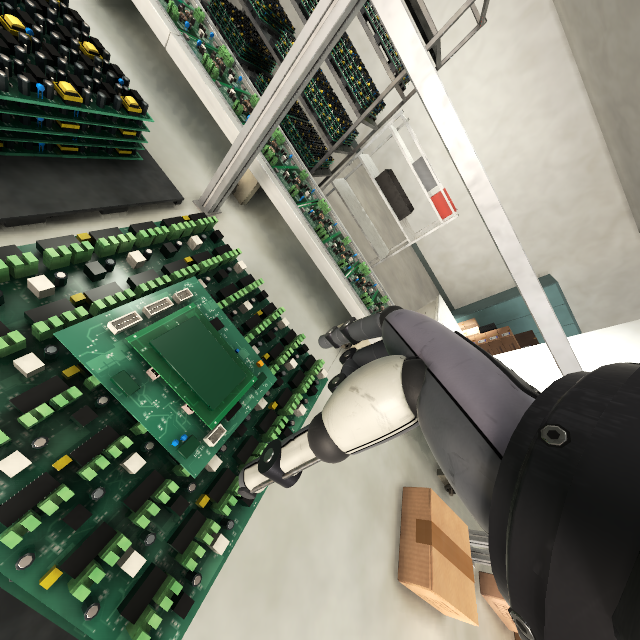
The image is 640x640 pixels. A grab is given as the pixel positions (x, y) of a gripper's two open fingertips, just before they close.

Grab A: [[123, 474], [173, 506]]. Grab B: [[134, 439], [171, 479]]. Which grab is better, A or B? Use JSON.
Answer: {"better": "A", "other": "finger_hits_object"}

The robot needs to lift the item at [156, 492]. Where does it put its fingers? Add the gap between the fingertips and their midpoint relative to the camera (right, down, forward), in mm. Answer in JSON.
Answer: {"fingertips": [[123, 478], [167, 512]], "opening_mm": 47, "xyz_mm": [-143, 144, 198]}

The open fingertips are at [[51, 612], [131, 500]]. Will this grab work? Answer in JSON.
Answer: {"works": false, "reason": "blocked"}

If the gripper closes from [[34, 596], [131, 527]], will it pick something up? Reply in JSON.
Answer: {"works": false, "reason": "blocked"}

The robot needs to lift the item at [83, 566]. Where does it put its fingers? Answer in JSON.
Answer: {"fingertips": [[56, 531], [121, 579]]}

